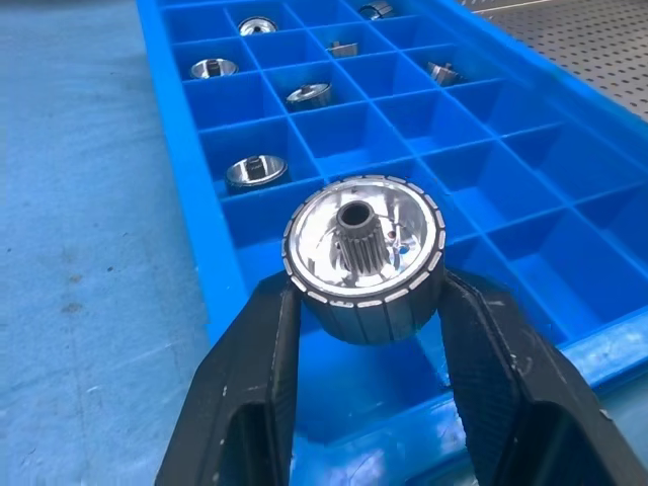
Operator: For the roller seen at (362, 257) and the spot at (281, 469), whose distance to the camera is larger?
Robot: roller seen at (362, 257)
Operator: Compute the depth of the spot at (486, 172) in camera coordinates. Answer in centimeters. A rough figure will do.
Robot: 23
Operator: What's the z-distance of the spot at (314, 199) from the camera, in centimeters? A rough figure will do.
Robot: 10
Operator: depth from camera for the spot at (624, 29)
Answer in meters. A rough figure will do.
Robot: 0.43
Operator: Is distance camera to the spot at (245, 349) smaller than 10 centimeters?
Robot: Yes.
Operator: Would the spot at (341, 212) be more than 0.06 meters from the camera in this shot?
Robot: Yes.
